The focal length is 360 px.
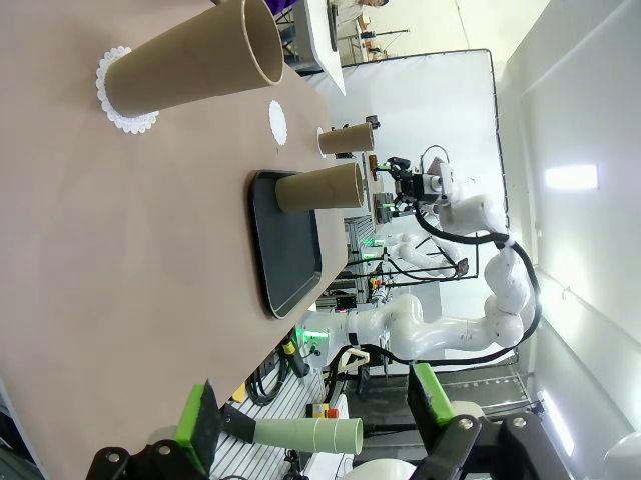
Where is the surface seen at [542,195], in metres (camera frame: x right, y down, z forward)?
(2.431, -0.559, 3.321)

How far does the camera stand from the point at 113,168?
29.4 cm

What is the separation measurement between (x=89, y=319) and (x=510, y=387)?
486.5cm

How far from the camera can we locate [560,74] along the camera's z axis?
243.1 centimetres

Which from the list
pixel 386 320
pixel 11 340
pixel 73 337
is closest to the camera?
pixel 11 340

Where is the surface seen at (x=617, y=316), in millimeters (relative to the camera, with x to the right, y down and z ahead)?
(2213, 501, 1954)

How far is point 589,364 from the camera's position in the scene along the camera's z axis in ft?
7.73

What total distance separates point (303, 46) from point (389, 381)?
413.5 cm

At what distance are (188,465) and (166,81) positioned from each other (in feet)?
0.94

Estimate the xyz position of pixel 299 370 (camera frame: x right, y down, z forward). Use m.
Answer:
(-0.041, 0.357, 1.016)

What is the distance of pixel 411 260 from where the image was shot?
109.01 inches

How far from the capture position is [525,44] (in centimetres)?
298.2

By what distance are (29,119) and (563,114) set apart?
11.731 feet

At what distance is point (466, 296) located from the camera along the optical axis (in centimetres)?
378.2

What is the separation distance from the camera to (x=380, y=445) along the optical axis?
3.34m

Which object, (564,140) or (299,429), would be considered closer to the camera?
(299,429)

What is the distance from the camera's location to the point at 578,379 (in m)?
2.58

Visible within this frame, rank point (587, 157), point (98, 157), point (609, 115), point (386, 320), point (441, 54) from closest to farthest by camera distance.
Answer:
1. point (98, 157)
2. point (386, 320)
3. point (609, 115)
4. point (587, 157)
5. point (441, 54)

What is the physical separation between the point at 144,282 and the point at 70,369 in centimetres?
12.2

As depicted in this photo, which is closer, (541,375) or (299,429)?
(299,429)

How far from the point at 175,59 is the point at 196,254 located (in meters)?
0.24

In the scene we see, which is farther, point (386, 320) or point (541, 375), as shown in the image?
point (541, 375)

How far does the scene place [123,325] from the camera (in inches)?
11.74
